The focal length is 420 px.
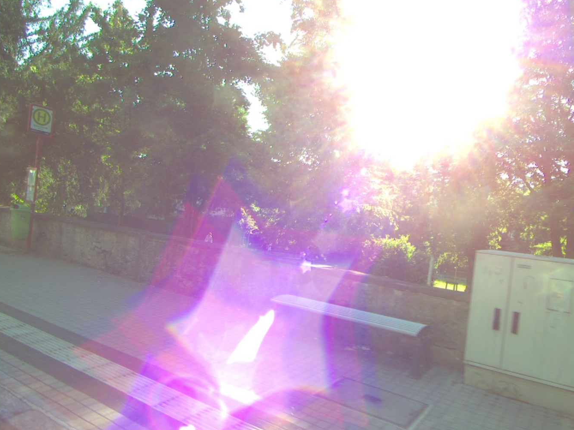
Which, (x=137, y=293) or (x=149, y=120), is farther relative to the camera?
(x=149, y=120)

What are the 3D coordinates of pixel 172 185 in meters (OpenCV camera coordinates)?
(-2.94, -0.72, 11.18)

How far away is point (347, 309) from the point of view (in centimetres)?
513

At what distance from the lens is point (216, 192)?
11.1 metres

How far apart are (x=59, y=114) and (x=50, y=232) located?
3.90 meters

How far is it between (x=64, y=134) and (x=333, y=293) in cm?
1105

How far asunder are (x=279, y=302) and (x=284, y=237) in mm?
25410

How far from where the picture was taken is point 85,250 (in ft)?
28.1

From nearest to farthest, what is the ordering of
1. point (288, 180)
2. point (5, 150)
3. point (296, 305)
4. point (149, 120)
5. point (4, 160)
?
point (296, 305) < point (149, 120) < point (5, 150) < point (4, 160) < point (288, 180)

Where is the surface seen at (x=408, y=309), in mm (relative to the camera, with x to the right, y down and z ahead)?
(1387, 1035, 4690)

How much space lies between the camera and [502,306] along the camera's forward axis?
379cm

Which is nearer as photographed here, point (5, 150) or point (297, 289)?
point (297, 289)

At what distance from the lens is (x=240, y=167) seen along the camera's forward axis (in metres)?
9.41

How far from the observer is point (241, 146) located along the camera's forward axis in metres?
11.5

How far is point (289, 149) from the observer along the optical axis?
18.5 meters

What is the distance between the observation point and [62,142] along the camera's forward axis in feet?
39.5

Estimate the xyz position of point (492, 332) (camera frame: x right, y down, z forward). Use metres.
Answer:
(1.94, 1.06, 3.82)

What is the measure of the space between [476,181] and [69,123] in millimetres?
10883

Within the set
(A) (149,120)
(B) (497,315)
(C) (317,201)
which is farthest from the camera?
(C) (317,201)

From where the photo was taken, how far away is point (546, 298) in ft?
11.8

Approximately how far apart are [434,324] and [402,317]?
15.2 inches

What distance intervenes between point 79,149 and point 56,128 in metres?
0.78
